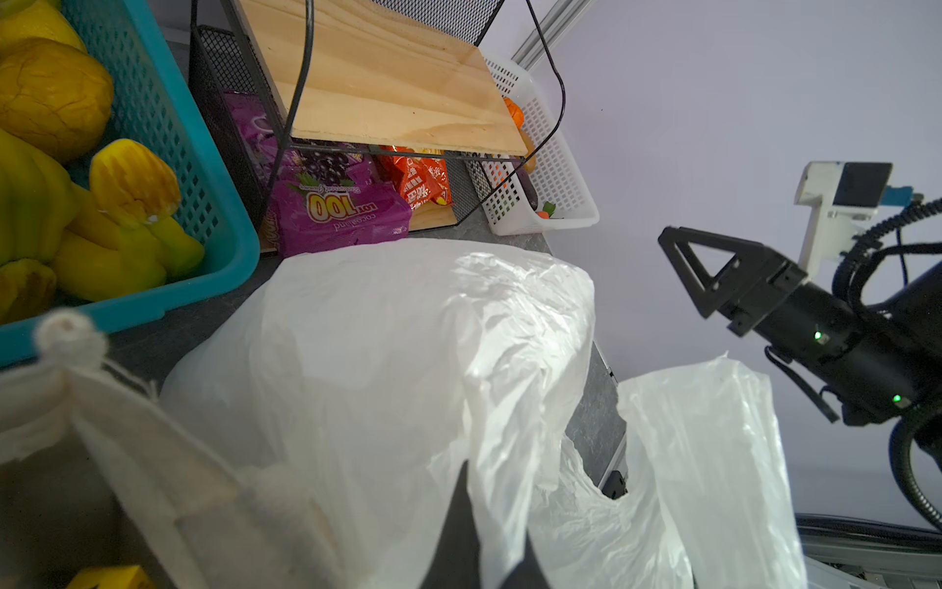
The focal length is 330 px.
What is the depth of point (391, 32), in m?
0.32
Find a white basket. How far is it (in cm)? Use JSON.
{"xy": [557, 180], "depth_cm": 71.0}
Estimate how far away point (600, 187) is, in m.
0.70
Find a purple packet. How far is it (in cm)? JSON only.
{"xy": [328, 217], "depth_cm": 31.2}
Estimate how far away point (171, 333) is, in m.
0.27
